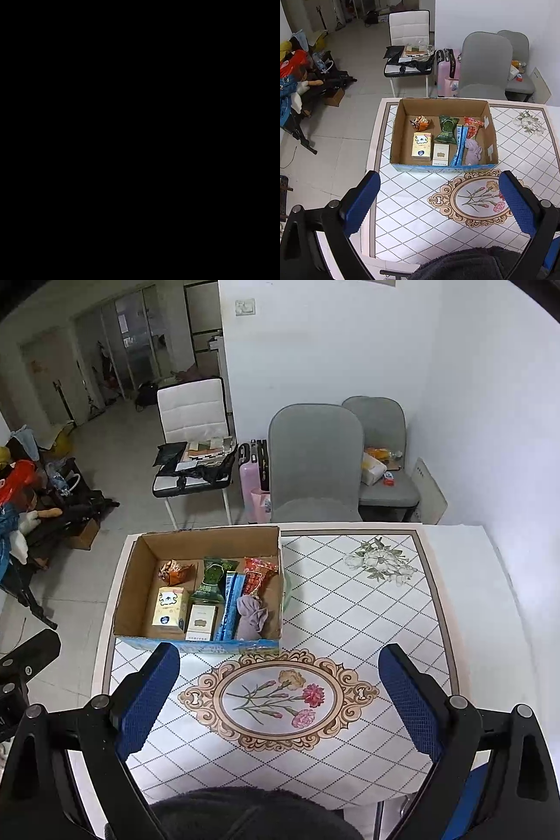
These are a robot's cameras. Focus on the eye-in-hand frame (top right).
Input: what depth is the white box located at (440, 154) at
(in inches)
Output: 21.5 in.
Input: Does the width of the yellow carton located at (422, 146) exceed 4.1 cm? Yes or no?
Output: yes
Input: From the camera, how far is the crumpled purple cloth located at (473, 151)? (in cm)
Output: I'd say 50.4 cm.
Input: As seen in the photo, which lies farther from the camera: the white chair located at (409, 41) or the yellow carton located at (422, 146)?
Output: Farther: the white chair
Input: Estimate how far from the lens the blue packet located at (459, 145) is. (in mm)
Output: It's about 532 mm away.
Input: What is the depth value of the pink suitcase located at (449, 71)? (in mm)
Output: It's roughly 1243 mm from the lens.
